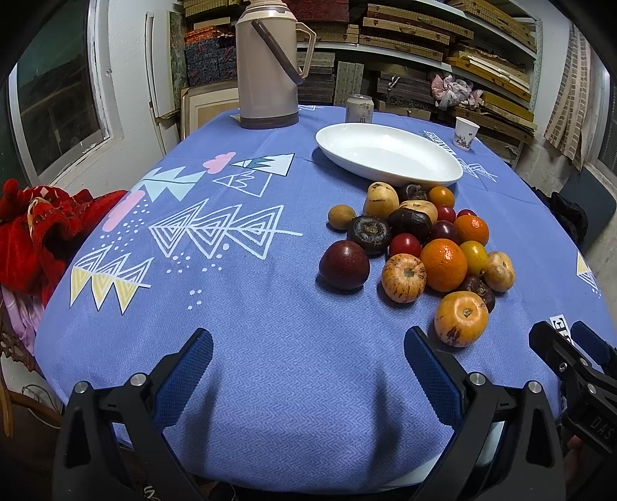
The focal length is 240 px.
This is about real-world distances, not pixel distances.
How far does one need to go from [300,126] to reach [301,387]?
1.844ft

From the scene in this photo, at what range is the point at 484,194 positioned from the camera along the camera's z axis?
0.334 metres

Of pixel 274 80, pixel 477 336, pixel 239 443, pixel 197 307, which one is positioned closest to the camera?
pixel 239 443

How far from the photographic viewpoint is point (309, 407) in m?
0.130

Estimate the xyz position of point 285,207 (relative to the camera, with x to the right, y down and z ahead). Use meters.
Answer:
(-0.028, -0.065, 0.273)

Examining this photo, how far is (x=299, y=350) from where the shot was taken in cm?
15.9

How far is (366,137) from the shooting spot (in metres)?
0.428

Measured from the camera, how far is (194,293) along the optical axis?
18.9cm

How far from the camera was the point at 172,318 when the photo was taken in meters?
0.170

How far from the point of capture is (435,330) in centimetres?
15.7

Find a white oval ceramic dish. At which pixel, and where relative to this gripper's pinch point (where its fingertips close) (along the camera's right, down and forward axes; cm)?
(390,158), offset (14.4, -22.1, 24.9)

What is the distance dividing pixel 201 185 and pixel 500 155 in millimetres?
1843

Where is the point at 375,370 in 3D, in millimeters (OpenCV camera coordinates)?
(45, 75, 147)

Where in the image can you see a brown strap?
[275,51]

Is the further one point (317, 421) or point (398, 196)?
point (398, 196)

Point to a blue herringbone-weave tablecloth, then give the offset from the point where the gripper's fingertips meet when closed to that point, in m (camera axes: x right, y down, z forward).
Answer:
(270, 347), offset (-0.028, 0.026, 0.029)

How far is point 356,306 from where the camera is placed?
18.5 cm

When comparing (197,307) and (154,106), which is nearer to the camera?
(197,307)

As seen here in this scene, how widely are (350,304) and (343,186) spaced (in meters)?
0.186

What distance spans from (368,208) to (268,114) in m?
0.421
